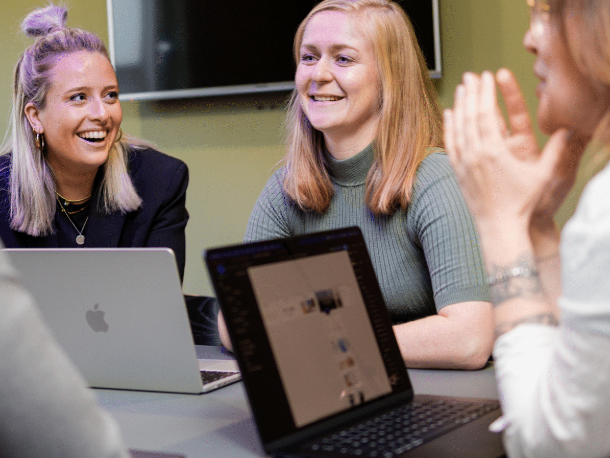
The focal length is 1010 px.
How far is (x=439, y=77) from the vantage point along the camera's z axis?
3100 millimetres

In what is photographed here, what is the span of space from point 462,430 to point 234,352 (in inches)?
11.3

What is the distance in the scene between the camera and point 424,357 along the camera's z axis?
5.19ft

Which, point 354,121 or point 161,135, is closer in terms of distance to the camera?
point 354,121

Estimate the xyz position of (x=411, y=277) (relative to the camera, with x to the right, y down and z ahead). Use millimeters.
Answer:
(200, 91, 1895)

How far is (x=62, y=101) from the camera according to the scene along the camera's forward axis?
2415mm

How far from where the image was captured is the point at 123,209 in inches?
94.6

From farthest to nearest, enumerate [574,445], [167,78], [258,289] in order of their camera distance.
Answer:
[167,78] → [258,289] → [574,445]

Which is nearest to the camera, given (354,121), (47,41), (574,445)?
(574,445)

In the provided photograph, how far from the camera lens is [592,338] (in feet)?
2.89

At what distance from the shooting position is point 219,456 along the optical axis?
45.4 inches

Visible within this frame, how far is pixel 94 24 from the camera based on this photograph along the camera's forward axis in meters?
3.77

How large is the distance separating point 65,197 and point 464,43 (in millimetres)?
1329

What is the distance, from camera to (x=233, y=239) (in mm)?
3552

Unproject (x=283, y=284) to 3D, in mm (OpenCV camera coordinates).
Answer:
(-26, 68, 1235)

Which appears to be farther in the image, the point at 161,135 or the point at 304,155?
the point at 161,135

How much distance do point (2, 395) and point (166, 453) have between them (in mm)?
434

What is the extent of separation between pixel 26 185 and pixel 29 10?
1723 mm

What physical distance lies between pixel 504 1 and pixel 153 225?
50.8 inches

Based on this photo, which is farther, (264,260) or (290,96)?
(290,96)

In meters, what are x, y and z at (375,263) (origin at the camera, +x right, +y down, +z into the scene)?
(0.13, 0.07, 1.93)

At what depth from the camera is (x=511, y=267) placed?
1.11m

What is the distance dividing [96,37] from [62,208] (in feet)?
1.46
